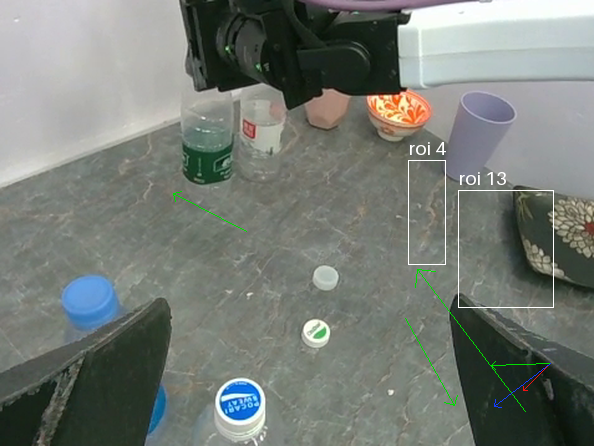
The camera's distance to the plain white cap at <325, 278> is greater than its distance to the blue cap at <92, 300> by 30.9 cm.
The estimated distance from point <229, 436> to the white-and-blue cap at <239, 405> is 2.4 cm.
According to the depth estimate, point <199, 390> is 50.6 cm from the camera.
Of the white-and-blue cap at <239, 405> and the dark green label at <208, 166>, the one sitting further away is the dark green label.
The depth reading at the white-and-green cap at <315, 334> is 55.8 cm.
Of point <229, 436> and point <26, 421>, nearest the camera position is point <26, 421>.
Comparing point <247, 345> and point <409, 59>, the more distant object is point <247, 345>.
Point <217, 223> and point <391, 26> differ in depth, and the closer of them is point <391, 26>.
